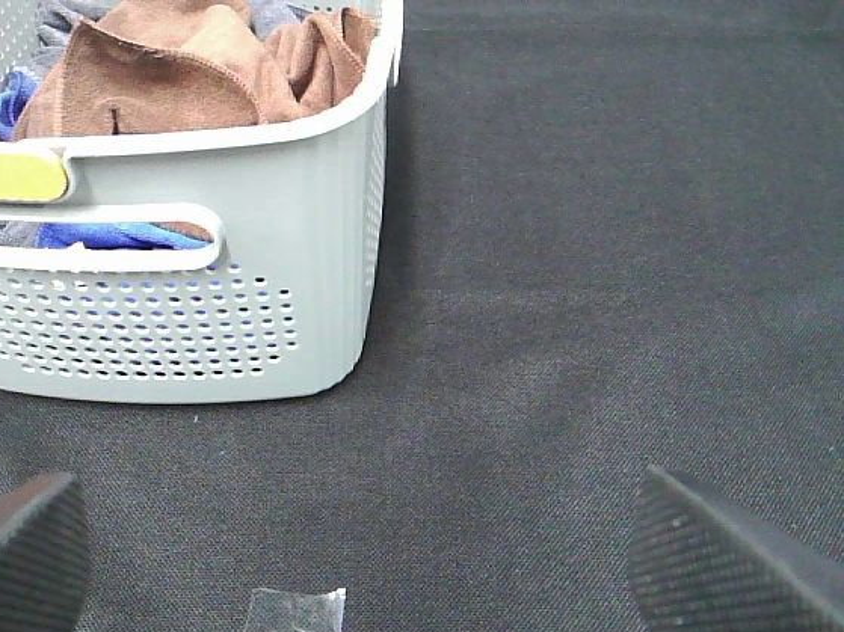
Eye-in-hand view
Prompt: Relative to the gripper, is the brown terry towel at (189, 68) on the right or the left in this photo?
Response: left

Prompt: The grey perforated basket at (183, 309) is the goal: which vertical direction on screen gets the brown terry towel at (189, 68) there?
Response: down

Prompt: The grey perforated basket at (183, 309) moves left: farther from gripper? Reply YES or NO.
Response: YES

